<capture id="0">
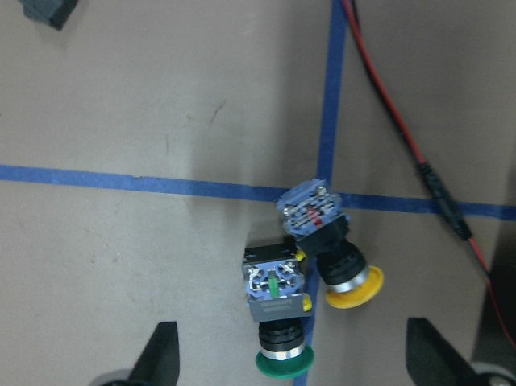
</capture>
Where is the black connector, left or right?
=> right
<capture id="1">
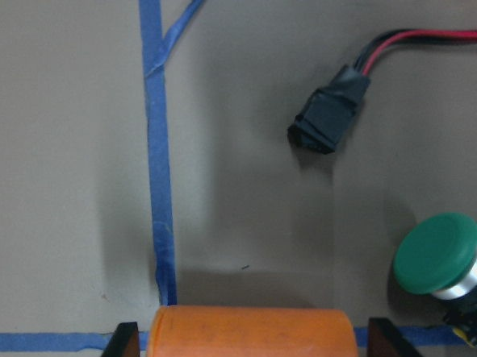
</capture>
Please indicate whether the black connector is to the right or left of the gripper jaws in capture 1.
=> right
